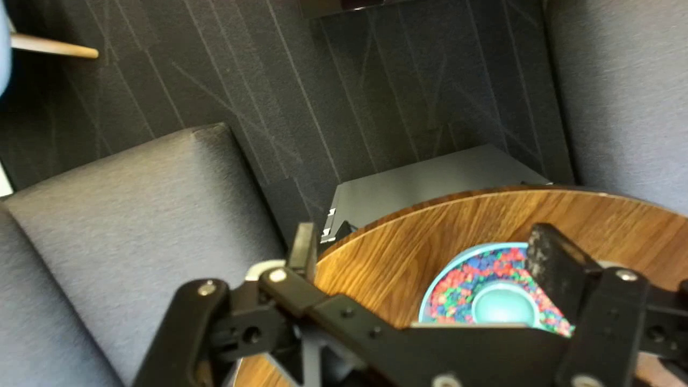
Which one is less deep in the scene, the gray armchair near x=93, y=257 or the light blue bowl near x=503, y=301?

Of the two, the gray armchair near x=93, y=257 and the light blue bowl near x=503, y=301, the one nearest the camera is the light blue bowl.

